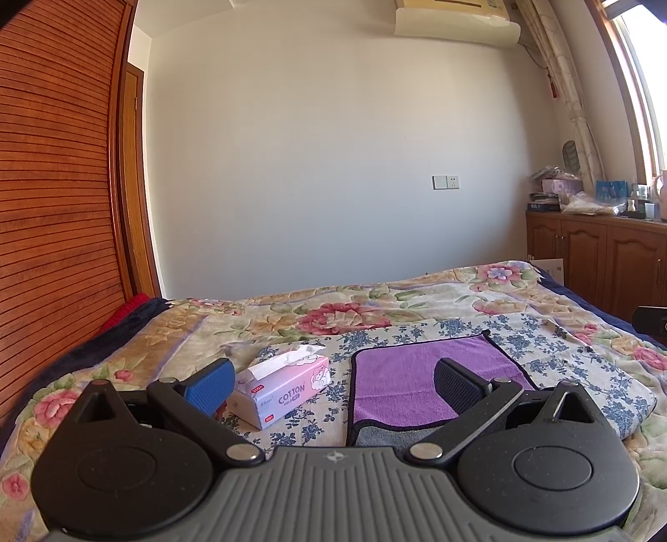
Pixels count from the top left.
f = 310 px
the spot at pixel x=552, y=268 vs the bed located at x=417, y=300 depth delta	51 cm
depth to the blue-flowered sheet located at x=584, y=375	37 cm
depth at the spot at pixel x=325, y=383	48 cm
